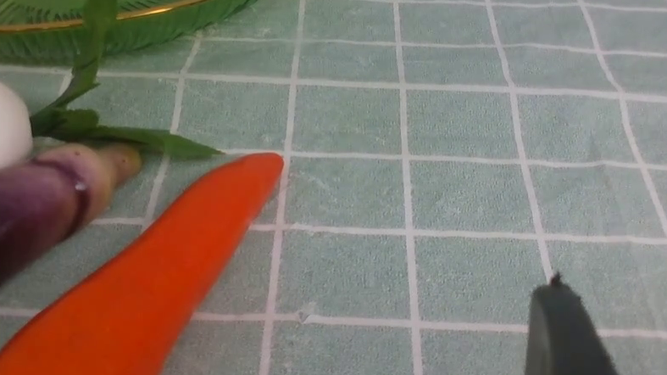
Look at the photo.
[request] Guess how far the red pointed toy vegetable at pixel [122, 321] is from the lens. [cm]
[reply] 21.0 centimeters
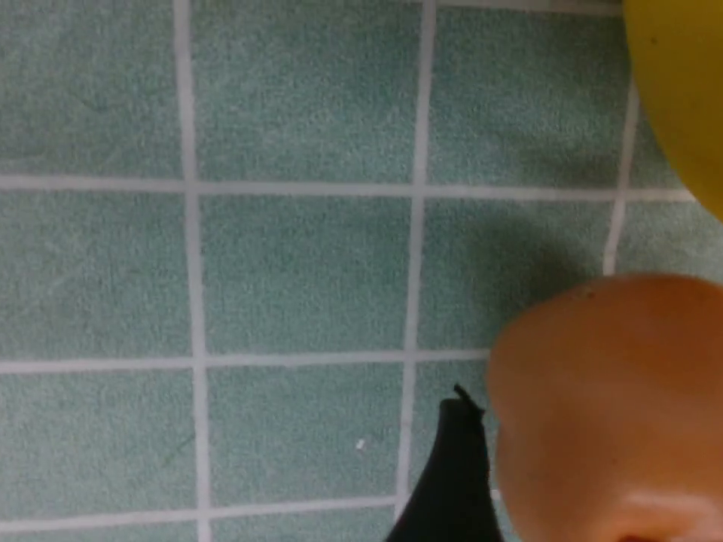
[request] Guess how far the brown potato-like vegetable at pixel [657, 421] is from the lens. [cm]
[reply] 11.3 centimeters
